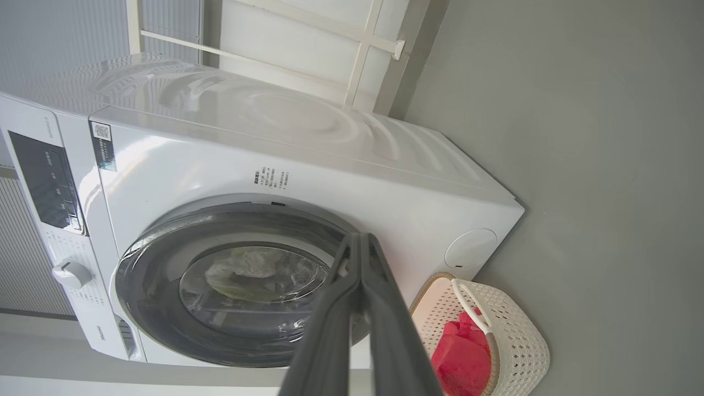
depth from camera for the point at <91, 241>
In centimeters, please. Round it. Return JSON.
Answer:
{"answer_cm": 39}
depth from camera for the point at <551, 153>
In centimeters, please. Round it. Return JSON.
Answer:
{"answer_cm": 43}
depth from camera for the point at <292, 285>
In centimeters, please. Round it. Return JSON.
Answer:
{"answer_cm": 52}
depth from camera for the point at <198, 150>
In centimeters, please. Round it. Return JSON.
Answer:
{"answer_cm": 33}
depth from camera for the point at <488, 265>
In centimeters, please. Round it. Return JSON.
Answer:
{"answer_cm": 53}
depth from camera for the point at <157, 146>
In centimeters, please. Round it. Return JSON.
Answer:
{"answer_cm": 32}
